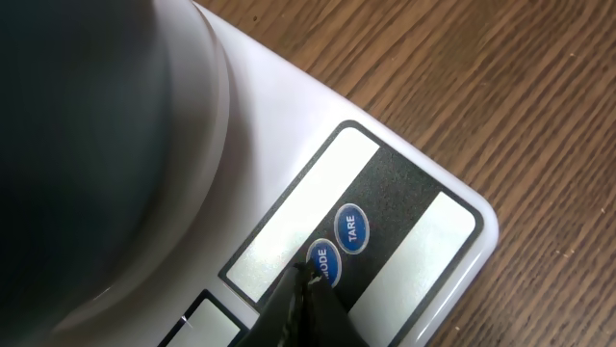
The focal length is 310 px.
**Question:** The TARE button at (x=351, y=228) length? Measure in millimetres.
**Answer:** 16 millimetres

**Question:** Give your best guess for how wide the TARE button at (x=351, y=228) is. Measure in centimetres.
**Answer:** 1.1 centimetres

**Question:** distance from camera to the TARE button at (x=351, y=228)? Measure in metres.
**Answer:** 0.100 metres

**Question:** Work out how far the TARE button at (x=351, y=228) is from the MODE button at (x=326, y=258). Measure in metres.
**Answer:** 0.012 metres

